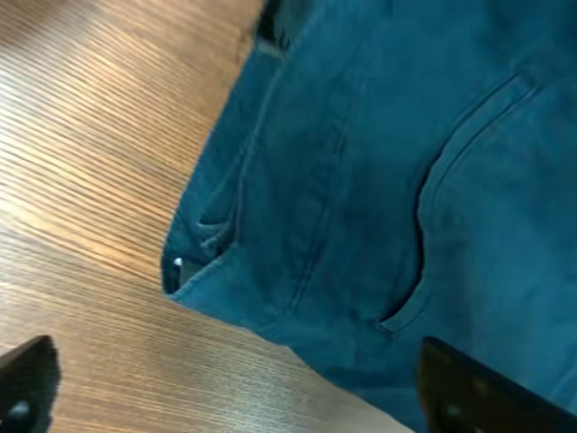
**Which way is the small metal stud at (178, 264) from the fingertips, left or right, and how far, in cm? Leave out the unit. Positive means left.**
2.9

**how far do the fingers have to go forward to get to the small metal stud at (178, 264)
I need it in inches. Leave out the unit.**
3.5

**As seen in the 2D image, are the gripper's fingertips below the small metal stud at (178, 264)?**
yes

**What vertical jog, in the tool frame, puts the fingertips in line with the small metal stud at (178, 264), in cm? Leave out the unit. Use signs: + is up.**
-3.1

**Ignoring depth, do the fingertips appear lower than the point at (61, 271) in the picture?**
yes

